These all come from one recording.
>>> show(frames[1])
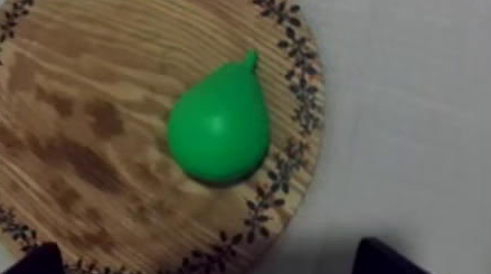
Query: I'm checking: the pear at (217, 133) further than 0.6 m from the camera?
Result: no
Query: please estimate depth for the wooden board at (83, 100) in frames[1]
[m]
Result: 0.355 m
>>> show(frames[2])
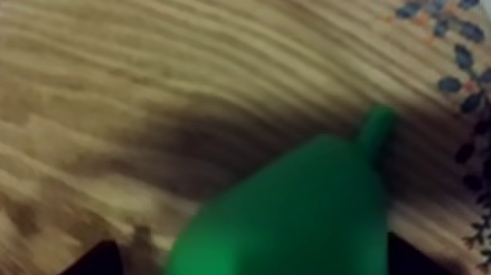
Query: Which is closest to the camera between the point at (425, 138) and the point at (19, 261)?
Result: the point at (425, 138)
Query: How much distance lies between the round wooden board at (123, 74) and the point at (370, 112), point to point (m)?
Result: 0.097 m
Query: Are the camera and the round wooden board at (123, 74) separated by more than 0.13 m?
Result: yes
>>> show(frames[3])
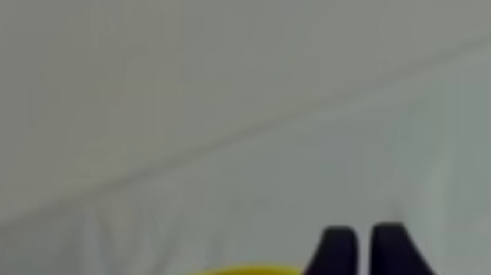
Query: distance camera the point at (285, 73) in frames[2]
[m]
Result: 0.155 m
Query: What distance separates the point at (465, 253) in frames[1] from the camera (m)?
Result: 0.299 m
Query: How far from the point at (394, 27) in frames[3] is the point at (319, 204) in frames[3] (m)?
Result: 0.206 m
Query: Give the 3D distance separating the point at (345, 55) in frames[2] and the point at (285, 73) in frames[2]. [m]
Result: 0.023 m
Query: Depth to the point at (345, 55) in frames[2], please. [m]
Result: 0.148 m
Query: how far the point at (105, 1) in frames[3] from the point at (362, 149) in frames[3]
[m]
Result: 0.298 m
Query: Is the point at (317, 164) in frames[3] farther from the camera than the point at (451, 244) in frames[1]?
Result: yes
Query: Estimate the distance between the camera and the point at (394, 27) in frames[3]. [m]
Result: 0.717 m
